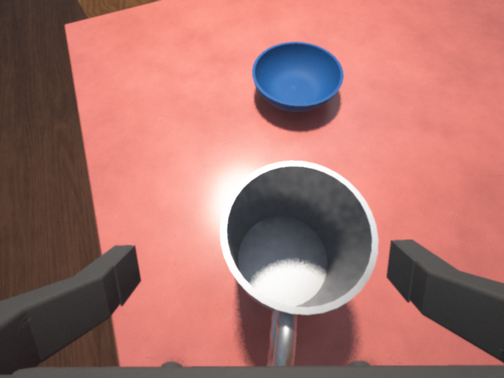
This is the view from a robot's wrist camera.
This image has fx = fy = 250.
<question>What's the lateral misalignment of the bowl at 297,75 relative to the jaws, in centimeters?</question>
<answer>right 4.4 cm</answer>
<question>I'm aiming for the mug: left or right from here?</question>
<answer>right</answer>
<question>you're the gripper. is point 355,231 less than 15 cm from your fingertips?</question>
<answer>yes</answer>
<question>How far is point 379,132 from the end of the gripper fingers, in centimeters?</question>
<answer>22.1 cm</answer>
